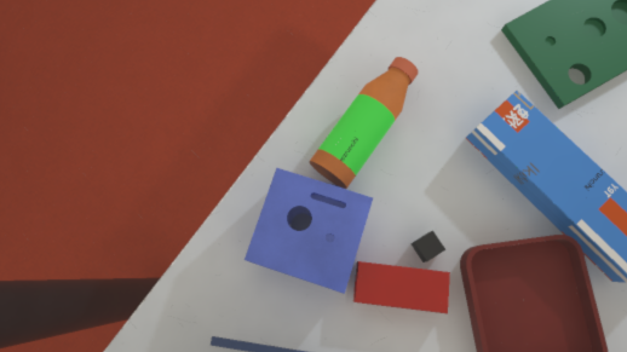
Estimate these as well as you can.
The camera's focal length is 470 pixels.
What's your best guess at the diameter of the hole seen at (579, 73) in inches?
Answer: 1.0 inches
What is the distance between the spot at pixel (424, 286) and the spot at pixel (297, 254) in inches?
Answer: 5.1 inches
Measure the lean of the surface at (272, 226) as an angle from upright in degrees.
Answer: 90°
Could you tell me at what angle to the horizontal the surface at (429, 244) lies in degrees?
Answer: 0°
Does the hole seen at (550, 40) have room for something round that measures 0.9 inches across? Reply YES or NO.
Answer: NO
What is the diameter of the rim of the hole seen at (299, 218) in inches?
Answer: 0.9 inches
